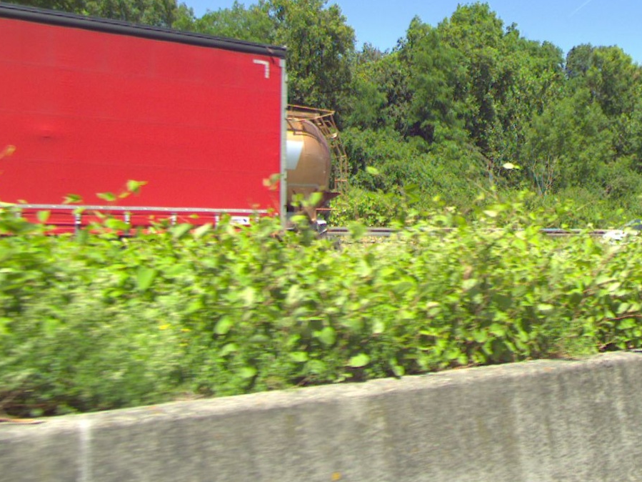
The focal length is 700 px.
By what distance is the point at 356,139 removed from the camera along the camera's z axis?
12627 mm

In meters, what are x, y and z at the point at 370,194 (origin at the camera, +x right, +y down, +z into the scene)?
(0.26, -0.23, 3.67)

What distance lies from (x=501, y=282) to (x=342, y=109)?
9621 millimetres

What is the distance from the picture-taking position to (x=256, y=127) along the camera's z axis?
11.8 metres

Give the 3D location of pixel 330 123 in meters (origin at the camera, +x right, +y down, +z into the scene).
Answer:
(0.18, -2.00, 12.38)

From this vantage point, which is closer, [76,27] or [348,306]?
[348,306]

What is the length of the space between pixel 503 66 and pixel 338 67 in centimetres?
5999

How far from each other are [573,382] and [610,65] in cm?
8328

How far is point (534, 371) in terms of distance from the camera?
9.90ft

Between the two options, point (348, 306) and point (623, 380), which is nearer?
point (348, 306)

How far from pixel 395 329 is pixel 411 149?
1298 inches

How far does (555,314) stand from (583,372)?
295 millimetres

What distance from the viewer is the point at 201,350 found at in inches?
112

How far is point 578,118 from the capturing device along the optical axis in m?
45.2

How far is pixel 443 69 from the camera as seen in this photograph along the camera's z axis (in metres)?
61.1

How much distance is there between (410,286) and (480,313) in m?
0.33

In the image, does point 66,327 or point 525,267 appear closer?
point 66,327

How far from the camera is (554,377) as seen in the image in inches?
121

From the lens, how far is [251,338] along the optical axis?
8.89 feet

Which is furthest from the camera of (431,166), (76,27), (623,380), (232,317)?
(431,166)

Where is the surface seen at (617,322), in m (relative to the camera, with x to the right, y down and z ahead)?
(1.50, 0.40, 3.51)

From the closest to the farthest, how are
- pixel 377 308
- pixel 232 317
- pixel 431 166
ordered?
pixel 232 317
pixel 377 308
pixel 431 166

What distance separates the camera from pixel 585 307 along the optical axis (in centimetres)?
350
